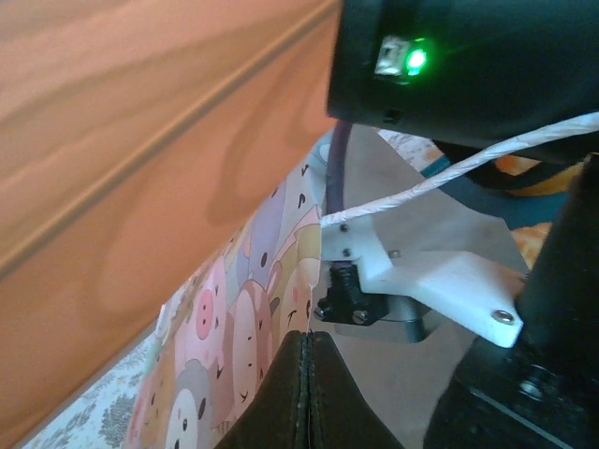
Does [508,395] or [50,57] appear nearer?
[508,395]

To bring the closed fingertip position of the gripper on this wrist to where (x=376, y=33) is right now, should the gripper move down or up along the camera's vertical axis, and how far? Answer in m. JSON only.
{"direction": "up", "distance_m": 0.067}

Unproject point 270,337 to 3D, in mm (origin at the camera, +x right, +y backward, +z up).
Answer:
(-11, -132, -41)

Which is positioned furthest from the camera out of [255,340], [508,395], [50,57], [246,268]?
[50,57]

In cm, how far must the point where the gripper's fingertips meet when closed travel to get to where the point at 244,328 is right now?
6.6

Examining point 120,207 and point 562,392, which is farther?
point 120,207

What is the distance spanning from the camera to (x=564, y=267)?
95 mm

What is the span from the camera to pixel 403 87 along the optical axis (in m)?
0.071

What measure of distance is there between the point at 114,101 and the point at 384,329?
1.376 ft

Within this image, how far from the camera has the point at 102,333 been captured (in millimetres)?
519

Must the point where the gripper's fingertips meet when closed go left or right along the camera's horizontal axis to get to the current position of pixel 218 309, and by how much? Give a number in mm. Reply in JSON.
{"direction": "left", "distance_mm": 44}

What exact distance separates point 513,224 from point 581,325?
0.307 m

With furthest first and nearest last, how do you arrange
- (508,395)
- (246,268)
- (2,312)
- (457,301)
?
1. (2,312)
2. (246,268)
3. (457,301)
4. (508,395)

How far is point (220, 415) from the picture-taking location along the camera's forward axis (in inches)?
5.95

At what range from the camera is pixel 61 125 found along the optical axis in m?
0.405

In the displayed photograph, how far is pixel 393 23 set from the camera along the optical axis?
0.063 metres

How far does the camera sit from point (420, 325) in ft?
0.461

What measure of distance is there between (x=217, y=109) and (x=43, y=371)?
1.413 feet

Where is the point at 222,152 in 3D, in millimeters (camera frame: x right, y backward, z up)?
(-110, -517, 100)

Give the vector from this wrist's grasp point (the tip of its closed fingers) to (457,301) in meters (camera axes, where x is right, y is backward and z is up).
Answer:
(0.051, -0.025, 0.007)

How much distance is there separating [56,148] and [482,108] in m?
0.465

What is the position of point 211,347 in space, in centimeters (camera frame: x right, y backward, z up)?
(-4.4, -18.3, -6.2)

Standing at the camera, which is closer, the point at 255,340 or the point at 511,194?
the point at 255,340

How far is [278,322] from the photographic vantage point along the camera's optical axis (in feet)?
0.424

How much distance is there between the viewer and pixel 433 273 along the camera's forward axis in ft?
0.437

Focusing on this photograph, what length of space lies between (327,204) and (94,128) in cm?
39.1

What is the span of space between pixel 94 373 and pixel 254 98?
18.23 inches
